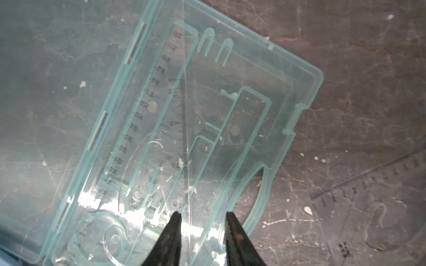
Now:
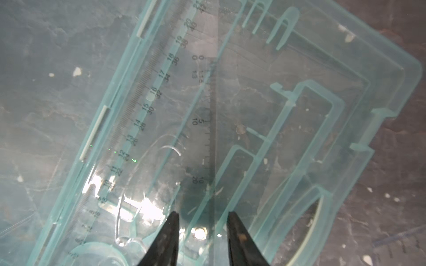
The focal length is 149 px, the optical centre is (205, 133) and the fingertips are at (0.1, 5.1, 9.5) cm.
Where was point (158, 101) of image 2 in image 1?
[145, 110]
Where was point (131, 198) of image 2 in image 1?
[128, 180]
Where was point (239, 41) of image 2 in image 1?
[197, 62]
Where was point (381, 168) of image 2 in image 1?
[308, 137]
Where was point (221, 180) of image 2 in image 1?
[191, 162]
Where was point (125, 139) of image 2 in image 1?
[124, 138]
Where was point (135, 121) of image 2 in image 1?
[130, 125]
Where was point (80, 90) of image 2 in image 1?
[85, 97]
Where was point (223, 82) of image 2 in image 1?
[188, 92]
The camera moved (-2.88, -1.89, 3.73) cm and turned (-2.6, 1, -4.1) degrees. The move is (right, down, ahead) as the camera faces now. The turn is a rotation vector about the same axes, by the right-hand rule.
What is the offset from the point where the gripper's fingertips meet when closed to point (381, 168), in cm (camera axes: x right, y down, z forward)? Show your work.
Match in image 1: (308, 137)
Lens distortion: small
Without the rotation = (308, 137) rotated by (2.6, -1, 4.1) degrees = (304, 137)
Parallax in x = 304 − 381 = -77 px
Pixels from centre = 304 − 205 = 99 px
Depth = (focal length × move right − pixels from centre × move ahead) ÷ parallax = (149 × (-2.88) − 99 × 3.73) ÷ (-77) = (-429.12 − 369.27) ÷ (-77) = -798.39 ÷ (-77) = 10.4 cm
Right of the camera = (x − centre x) × depth ÷ focal length = (381 − 205) × 10.4 ÷ 149 = 12.3 cm
Down from the camera = (y − centre y) × depth ÷ focal length = (168 − 133) × 10.4 ÷ 149 = 2.4 cm
Offset = (right, down, depth) − fingertips = (12.3, 2.4, 10.4) − (0.1, 5.1, 9.5) = (12.2, -2.7, 0.9) cm
Would the fingertips close on that exact spot? no
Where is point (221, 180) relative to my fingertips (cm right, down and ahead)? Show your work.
Match in image 1: (191, 162)
Lens distortion: small
Without the rotation = (191, 162) rotated by (2.6, -1, 4.1) degrees = (187, 154)
Parallax in x = 187 − 221 = -34 px
Pixels from centre = 187 − 205 = -18 px
Depth = (focal length × move right − pixels from centre × move ahead) ÷ parallax = (149 × (-2.88) − (-18) × 3.73) ÷ (-34) = (-429.12 − (-67.14)) ÷ (-34) = -361.98 ÷ (-34) = 10.6 cm
Right of the camera = (x − centre x) × depth ÷ focal length = (221 − 205) × 10.6 ÷ 149 = 1.1 cm
Down from the camera = (y − centre y) × depth ÷ focal length = (180 − 133) × 10.6 ÷ 149 = 3.3 cm
Offset = (right, down, depth) − fingertips = (1.1, 3.3, 10.6) − (0.1, 5.1, 9.5) = (1.0, -1.8, 1.1) cm
Would the fingertips close on that exact spot? no
